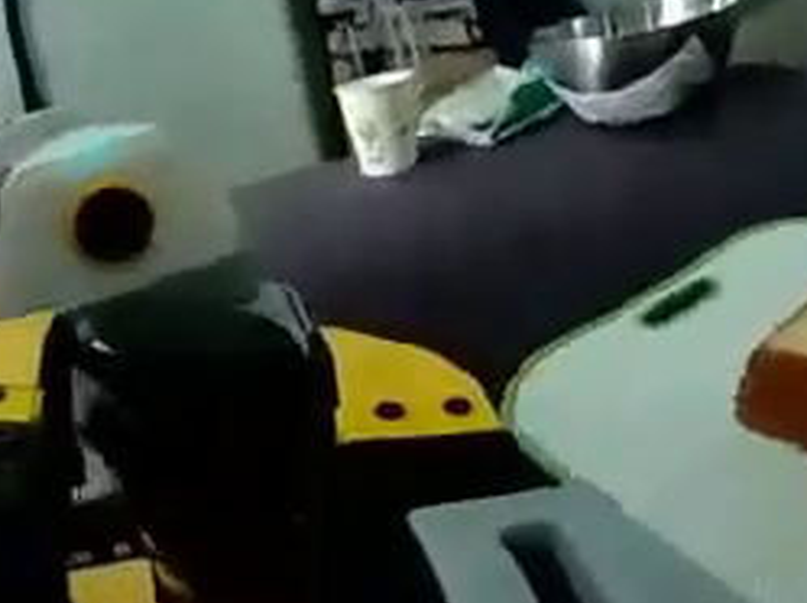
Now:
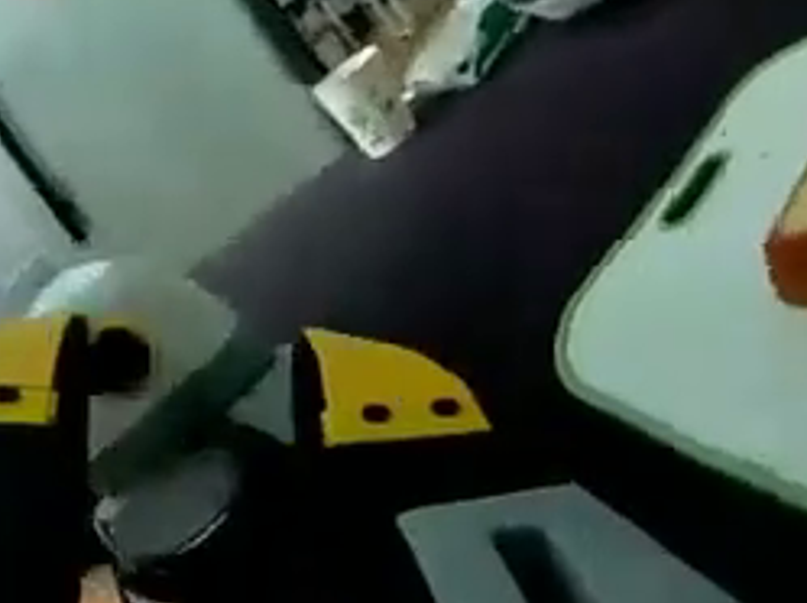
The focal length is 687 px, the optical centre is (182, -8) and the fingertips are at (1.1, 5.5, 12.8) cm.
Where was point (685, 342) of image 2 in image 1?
[633, 428]
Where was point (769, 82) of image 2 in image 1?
[776, 237]
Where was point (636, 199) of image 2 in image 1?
[623, 292]
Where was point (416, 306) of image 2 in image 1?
[377, 317]
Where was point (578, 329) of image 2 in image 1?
[530, 384]
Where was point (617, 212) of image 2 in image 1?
[598, 298]
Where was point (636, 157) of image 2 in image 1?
[628, 258]
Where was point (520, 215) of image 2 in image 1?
[499, 269]
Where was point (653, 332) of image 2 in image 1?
[605, 412]
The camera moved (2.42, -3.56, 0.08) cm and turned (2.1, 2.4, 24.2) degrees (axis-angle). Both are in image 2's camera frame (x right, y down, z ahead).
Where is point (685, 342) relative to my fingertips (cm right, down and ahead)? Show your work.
Same point in image 1: (633, 428)
Lens distortion: too large to triangulate
Depth by eye ≈ 14.8 cm
Right of the camera ≈ 15.4 cm
Down from the camera ≈ 10.7 cm
From the fingertips = (right, down, depth) - fingertips = (15.4, 10.7, 14.8) - (1.1, 5.5, 12.8) = (14.3, 5.2, 2.0) cm
Between the fingers? no
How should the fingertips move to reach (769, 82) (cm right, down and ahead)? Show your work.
Same point in image 1: (776, 237)
Lens distortion: too large to triangulate
Depth by eye ≈ 21.5 cm
Right of the camera ≈ 25.5 cm
Down from the camera ≈ 3.9 cm
From the fingertips = (right, down, depth) - fingertips = (25.5, 3.9, 21.5) - (1.1, 5.5, 12.8) = (24.4, -1.6, 8.7) cm
Between the fingers? no
